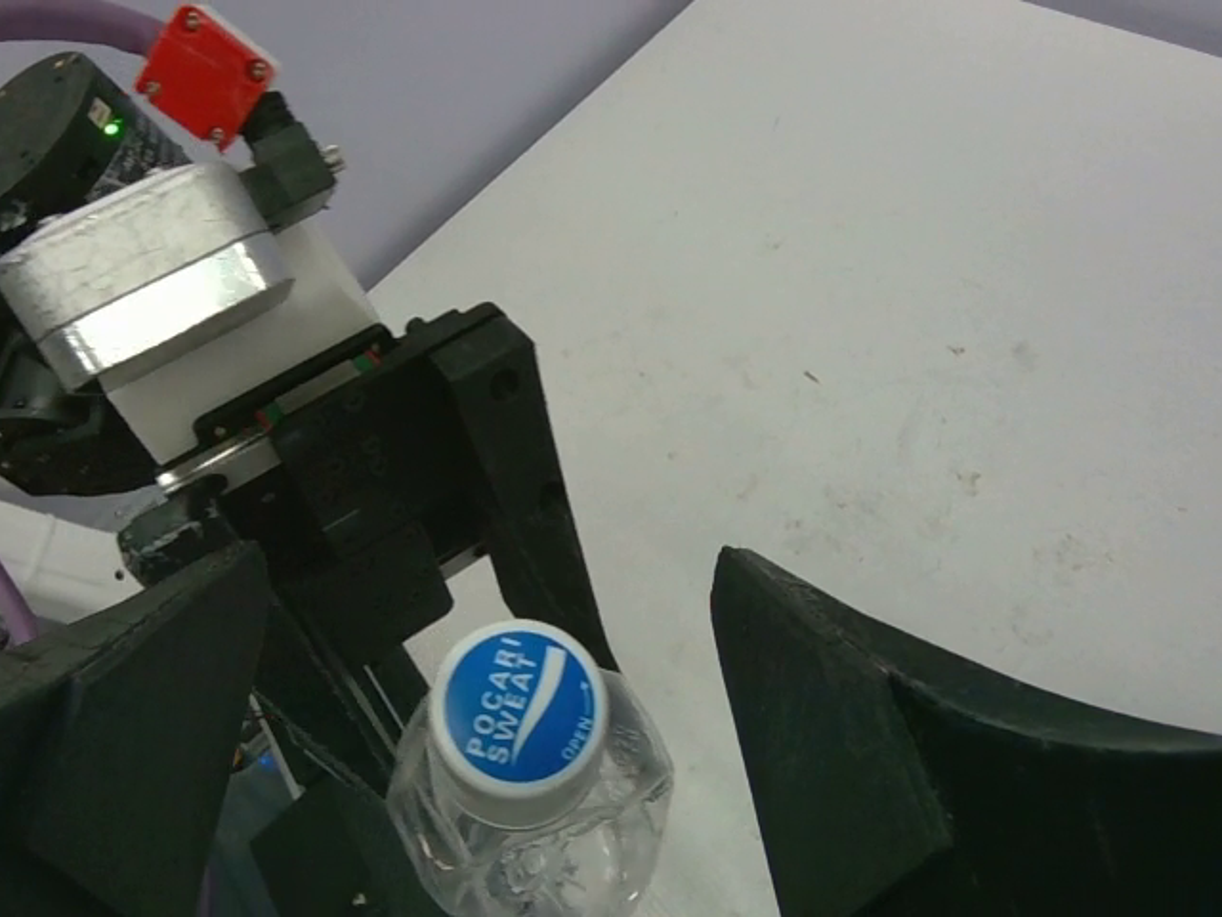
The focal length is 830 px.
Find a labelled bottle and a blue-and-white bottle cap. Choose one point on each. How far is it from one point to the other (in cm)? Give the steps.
Labelled bottle: at (529, 793), depth ≈ 12.8 cm
Blue-and-white bottle cap: at (518, 696), depth ≈ 13.4 cm
Difference across the image ≈ 1.4 cm
Depth difference = 13.4 − 12.8 = 0.6 cm
Total distance = √(difference across the image² + depth difference²) = √(1.4² + 0.6²) = 1.5 cm
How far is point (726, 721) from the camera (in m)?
0.499
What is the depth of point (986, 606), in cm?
46.9
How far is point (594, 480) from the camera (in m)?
0.615
